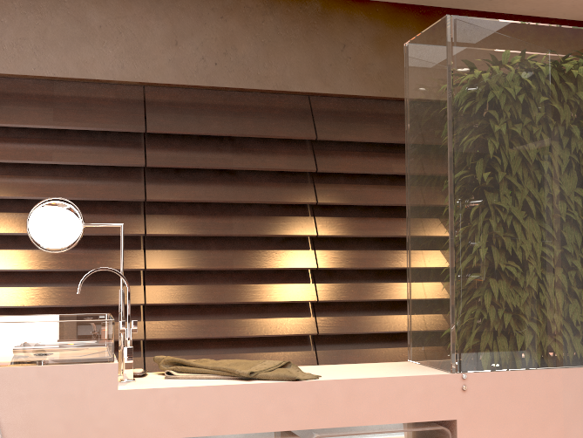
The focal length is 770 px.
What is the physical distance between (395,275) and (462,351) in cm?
214

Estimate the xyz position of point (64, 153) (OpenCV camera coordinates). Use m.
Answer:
(-1.22, -0.35, 4.17)

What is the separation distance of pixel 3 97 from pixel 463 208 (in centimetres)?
271

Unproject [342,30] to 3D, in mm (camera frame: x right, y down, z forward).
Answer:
(306, -1141, 4689)

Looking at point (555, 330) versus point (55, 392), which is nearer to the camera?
point (55, 392)

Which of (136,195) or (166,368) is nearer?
(166,368)

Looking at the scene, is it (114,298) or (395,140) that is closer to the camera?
(114,298)

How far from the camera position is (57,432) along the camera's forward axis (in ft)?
7.22

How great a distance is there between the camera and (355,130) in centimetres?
462

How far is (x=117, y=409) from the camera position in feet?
7.37

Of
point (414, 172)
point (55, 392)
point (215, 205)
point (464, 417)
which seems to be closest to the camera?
point (55, 392)

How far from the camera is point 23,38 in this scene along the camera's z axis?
4.20 metres

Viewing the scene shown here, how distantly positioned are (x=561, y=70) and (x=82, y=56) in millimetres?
2642

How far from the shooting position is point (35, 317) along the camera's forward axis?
2523mm

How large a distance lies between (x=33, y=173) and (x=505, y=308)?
2681 millimetres

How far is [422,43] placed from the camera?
2.79 meters

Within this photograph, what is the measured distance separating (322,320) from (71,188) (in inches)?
62.7

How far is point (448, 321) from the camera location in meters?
2.56

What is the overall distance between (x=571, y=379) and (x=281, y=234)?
6.91 ft

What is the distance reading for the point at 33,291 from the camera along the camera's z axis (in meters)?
4.09

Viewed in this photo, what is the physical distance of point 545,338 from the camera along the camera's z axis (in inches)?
104

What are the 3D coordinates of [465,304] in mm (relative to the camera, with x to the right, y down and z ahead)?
(581, 283, 2561)

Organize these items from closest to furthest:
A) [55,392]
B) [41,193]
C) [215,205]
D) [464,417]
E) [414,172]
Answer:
[55,392], [464,417], [414,172], [41,193], [215,205]
